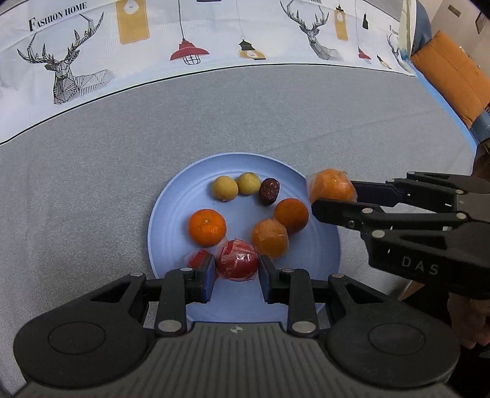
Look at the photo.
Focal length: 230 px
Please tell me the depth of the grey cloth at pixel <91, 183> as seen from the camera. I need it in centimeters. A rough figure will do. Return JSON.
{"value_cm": 24}
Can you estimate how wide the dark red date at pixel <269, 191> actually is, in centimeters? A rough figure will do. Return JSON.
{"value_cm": 2}
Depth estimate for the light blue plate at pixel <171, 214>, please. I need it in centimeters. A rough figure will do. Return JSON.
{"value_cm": 23}
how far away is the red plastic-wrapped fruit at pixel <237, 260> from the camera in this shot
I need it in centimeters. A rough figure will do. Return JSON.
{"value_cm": 14}
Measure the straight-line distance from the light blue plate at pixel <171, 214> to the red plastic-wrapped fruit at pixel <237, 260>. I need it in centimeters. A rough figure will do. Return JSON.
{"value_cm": 11}
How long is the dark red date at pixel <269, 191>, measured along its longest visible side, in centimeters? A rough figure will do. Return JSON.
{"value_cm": 3}
